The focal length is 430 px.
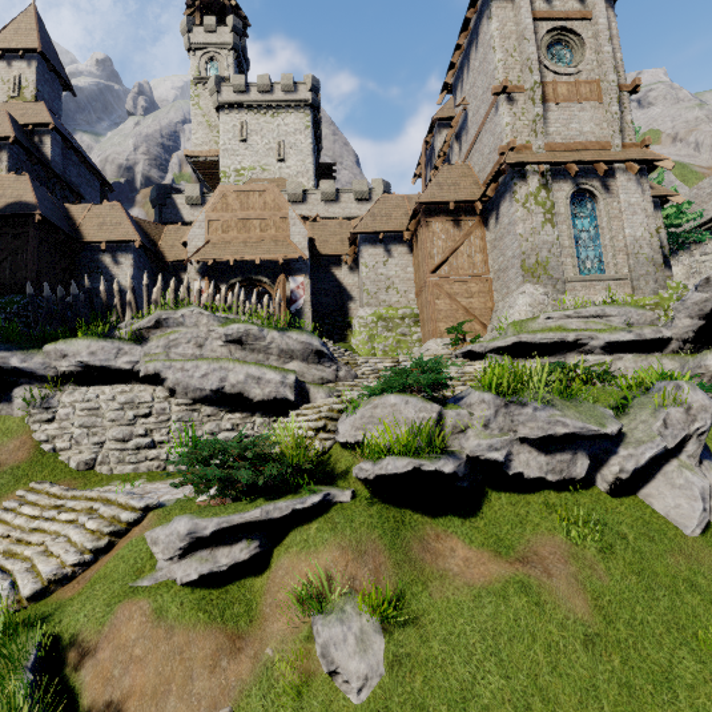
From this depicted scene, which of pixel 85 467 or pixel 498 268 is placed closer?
pixel 85 467

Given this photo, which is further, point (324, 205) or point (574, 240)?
point (324, 205)

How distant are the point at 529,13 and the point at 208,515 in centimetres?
2307

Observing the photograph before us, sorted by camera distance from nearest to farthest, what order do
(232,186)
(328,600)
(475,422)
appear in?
(328,600) → (475,422) → (232,186)

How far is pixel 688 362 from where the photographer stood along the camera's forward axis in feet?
41.9

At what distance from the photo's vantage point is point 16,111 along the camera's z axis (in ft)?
89.9

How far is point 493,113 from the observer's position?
63.6ft

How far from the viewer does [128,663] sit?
19.5 ft

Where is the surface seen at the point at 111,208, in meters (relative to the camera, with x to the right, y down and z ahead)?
(-13.84, -8.34, 24.28)

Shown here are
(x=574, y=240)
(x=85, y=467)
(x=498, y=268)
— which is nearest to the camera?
(x=85, y=467)

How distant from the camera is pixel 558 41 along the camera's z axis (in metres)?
19.2

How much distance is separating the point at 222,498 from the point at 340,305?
732 inches

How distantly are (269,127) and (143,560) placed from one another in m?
48.1

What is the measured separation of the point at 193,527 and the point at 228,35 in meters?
59.9

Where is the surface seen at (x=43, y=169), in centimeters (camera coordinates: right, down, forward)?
(-1858, -1106, 2556)

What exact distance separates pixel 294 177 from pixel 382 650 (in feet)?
151

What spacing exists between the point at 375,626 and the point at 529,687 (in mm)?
2135

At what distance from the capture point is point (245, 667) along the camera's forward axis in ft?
19.4

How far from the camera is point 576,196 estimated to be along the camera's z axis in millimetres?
18153

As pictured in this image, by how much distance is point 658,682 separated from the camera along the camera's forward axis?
5.62m

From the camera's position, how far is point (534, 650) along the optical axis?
19.5 feet

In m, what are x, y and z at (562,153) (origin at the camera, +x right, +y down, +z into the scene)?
(8.69, -8.50, 17.92)
